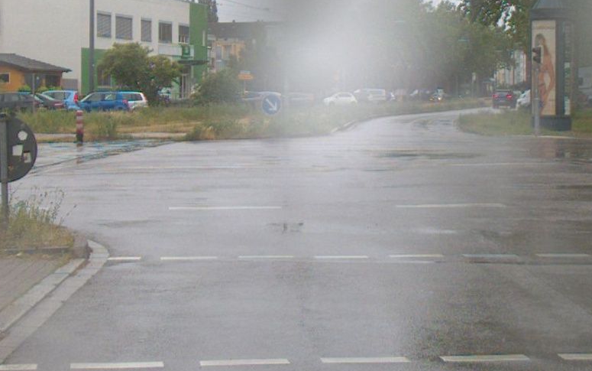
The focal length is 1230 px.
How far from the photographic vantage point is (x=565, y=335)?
7.85 meters

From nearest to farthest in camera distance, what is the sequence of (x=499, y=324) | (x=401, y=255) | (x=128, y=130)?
(x=499, y=324) < (x=401, y=255) < (x=128, y=130)

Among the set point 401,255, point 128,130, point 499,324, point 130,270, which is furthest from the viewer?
point 128,130

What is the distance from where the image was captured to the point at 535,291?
9374 mm

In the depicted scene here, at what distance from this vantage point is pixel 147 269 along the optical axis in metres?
10.2

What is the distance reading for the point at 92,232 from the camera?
12932 mm

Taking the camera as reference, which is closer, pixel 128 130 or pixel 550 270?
pixel 550 270

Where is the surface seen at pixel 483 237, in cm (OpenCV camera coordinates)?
(189, 49, 1252)

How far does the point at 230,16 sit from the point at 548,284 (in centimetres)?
2689

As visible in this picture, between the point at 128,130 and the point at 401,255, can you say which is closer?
the point at 401,255

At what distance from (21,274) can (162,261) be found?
4.41 feet

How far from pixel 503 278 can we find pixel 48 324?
3885 mm

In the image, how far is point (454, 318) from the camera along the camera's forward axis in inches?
326

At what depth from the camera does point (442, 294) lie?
9.27m

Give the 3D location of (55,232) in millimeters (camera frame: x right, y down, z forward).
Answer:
(-2253, 412, 11563)

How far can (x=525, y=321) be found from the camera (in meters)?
8.45

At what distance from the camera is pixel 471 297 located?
9.17 metres

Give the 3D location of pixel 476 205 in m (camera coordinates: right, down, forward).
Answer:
(2.30, 0.24, 15.87)

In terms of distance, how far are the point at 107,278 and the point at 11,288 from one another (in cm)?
81

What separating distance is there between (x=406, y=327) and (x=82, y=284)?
2.88m

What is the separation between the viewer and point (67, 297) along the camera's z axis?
9036 millimetres

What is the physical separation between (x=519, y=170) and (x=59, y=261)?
40.0 feet
